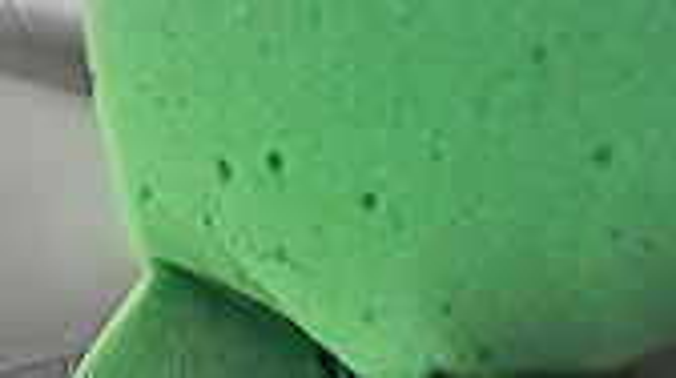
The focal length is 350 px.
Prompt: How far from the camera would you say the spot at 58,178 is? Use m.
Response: ~0.366m

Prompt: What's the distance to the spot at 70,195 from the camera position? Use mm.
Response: ~371mm

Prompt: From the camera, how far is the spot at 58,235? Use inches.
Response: ~14.4in

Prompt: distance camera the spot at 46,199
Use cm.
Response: ~36.3cm

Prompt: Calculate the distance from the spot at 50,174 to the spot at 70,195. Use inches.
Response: ~1.1in

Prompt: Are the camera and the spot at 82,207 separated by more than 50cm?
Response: no

